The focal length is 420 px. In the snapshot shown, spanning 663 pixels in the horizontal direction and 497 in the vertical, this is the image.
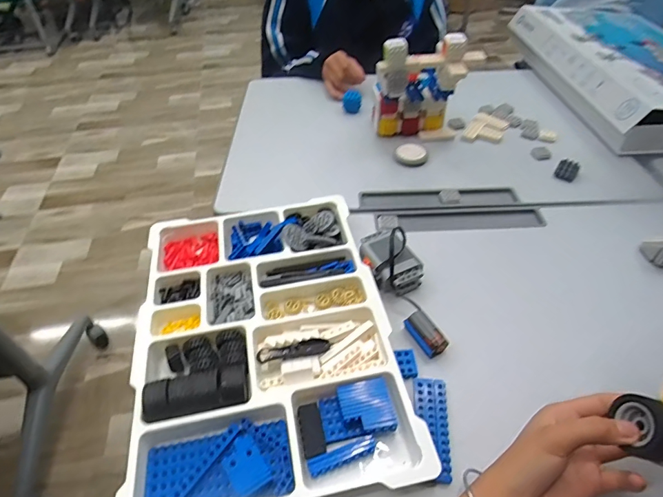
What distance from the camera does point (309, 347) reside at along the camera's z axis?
17.52 inches

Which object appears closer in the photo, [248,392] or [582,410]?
[582,410]

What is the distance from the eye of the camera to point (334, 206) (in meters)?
0.592

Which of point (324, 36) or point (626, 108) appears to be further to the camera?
point (324, 36)

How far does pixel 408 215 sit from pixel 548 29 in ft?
1.946

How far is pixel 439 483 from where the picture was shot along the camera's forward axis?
369 mm

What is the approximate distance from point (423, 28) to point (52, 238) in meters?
1.419

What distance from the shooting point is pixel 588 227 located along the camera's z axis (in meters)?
0.593

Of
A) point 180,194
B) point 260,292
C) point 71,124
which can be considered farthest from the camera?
point 71,124

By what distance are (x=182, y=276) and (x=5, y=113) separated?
2274 mm

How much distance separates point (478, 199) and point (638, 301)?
246mm

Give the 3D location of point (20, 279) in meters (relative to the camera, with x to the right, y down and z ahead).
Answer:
(-0.990, 0.100, 1.332)

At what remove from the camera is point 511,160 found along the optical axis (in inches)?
27.21

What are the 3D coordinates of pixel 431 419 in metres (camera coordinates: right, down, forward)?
(0.097, 0.166, 0.406)

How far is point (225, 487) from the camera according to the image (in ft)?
1.183

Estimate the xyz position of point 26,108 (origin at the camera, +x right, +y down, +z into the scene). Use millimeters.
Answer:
(-1558, -716, 2139)

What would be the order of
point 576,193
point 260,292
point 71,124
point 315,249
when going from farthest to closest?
point 71,124
point 576,193
point 315,249
point 260,292

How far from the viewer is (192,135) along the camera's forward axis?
1.878 m

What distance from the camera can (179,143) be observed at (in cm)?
185.4

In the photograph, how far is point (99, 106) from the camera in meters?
2.121

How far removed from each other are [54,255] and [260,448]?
4.610 feet

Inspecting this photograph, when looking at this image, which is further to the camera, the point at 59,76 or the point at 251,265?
the point at 59,76

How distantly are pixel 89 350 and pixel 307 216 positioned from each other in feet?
3.006
